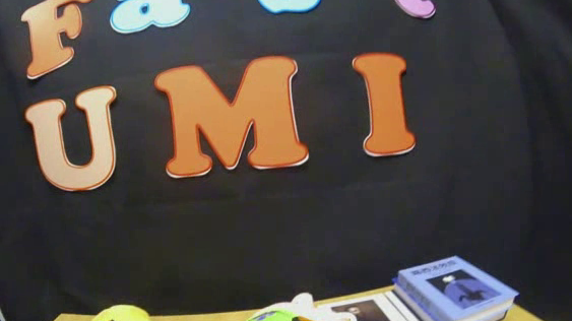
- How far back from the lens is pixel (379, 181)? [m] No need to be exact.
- 0.85 metres
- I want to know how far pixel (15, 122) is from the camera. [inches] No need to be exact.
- 29 inches
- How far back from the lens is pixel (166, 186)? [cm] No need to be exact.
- 79 centimetres
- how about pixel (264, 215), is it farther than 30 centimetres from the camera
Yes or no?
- yes
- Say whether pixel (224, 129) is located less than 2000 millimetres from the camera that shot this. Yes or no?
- yes
